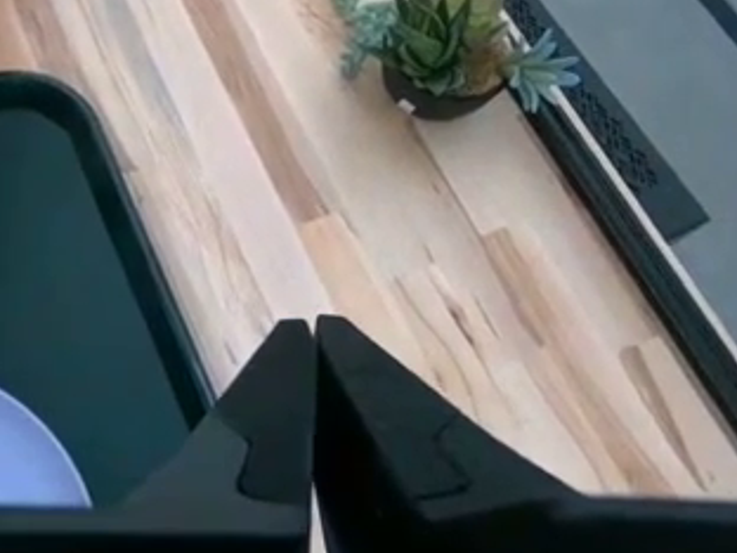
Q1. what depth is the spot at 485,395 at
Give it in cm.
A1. 55.6

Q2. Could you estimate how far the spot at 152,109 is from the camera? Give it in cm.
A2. 56.7

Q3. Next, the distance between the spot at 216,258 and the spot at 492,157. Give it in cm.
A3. 24.3

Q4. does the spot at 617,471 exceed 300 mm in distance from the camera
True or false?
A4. True

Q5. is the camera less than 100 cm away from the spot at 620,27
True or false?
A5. False

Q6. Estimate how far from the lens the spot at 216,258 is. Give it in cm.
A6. 53.6

